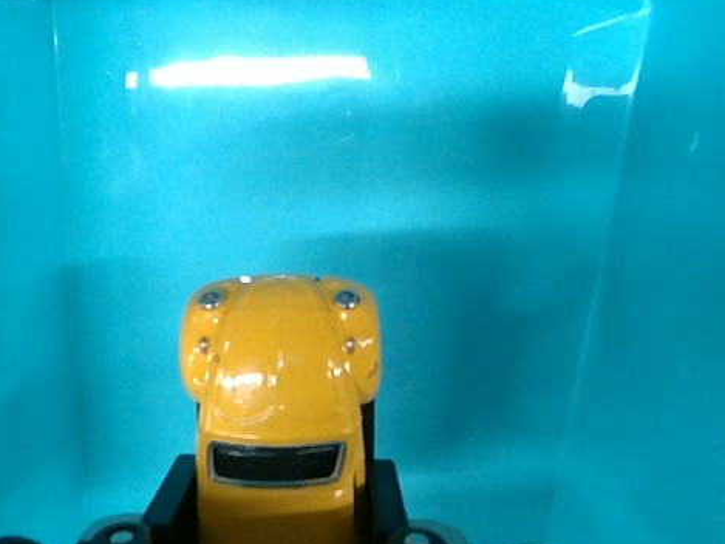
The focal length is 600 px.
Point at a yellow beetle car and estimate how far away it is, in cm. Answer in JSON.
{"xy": [280, 360], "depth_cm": 13.0}
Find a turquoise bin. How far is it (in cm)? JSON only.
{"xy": [527, 124], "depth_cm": 22.7}
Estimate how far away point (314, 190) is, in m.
0.24
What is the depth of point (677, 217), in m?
0.20
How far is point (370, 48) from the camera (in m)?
0.22
